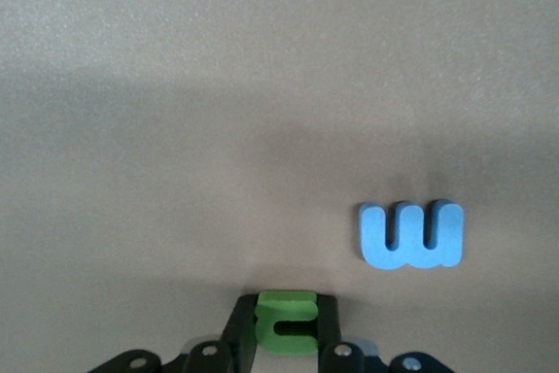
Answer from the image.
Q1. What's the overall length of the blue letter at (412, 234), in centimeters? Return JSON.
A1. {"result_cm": 4}

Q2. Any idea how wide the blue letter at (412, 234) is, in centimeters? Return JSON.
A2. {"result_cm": 2}

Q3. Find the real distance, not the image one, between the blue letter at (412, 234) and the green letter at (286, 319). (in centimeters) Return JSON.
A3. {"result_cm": 6}

